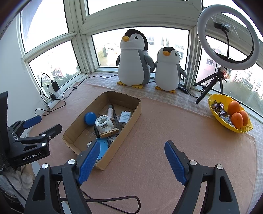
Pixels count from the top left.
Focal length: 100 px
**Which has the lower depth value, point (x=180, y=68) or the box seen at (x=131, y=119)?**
The box seen at (x=131, y=119)

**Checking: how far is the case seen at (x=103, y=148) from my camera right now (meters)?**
About 0.294m

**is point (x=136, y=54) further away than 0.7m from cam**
No

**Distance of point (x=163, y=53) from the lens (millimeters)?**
About 361mm

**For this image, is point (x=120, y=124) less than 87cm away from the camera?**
Yes

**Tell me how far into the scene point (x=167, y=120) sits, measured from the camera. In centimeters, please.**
About 36.0cm

